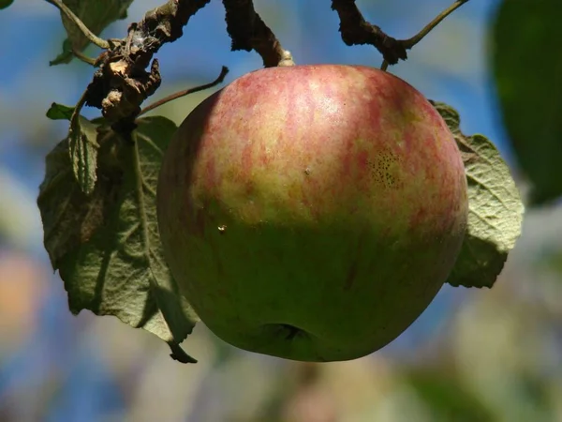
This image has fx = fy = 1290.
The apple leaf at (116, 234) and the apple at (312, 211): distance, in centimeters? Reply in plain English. Best guess: 8.3 centimetres.
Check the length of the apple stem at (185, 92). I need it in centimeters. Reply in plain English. I'd put the apple stem at (185, 92) at 2.5 centimetres.
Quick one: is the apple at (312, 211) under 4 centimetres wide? Nope
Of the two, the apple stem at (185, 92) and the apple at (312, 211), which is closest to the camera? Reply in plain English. Should be the apple.
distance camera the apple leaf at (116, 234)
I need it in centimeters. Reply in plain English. 34.5 centimetres.
